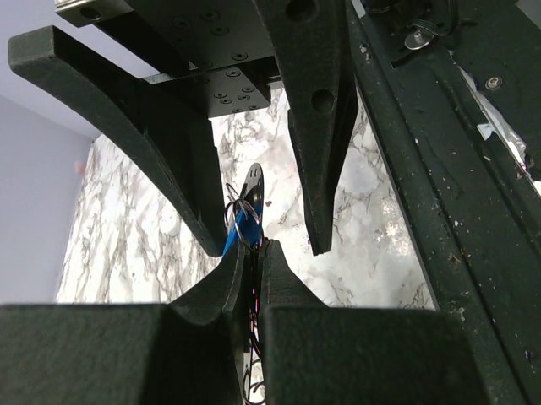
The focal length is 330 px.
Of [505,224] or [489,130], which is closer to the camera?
[505,224]

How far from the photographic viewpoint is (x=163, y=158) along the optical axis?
13.9 centimetres

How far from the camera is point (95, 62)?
0.11 m

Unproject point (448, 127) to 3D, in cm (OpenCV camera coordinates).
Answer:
(15.6, -7.0, 29.3)

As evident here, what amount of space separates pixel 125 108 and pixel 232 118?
400mm

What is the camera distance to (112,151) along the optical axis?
0.77m

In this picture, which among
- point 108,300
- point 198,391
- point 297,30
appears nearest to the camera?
point 198,391

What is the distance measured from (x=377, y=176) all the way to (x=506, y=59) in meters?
0.14

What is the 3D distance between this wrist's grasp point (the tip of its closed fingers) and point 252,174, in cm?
4.1

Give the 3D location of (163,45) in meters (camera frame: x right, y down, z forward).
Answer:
(-0.044, -0.065, 0.132)

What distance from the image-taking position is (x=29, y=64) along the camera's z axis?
9.8cm

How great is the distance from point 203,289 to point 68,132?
968mm

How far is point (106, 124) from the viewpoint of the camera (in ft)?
0.42

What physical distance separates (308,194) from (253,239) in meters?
0.03

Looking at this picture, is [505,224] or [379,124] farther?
[379,124]

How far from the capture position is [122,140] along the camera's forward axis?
0.13m

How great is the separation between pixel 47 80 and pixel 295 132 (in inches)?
3.30

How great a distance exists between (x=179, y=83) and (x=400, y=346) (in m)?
0.14

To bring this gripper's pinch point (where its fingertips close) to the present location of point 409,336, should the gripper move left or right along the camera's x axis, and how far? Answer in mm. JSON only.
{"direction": "right", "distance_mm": 20}

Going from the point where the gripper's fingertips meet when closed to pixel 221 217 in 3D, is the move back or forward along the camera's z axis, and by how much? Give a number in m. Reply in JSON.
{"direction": "forward", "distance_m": 0.030}

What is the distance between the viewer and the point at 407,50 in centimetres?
34.2

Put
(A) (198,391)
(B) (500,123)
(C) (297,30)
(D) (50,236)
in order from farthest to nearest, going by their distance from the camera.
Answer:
(D) (50,236), (B) (500,123), (C) (297,30), (A) (198,391)

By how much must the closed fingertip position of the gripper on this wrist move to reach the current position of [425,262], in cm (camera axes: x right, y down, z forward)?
(13.0, 2.7, 11.7)

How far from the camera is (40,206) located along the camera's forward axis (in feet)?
2.44

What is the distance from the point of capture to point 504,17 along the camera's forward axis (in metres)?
0.29

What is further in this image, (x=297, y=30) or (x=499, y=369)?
(x=499, y=369)

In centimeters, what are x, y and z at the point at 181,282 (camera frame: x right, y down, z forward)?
(-12.3, 10.2, 44.4)
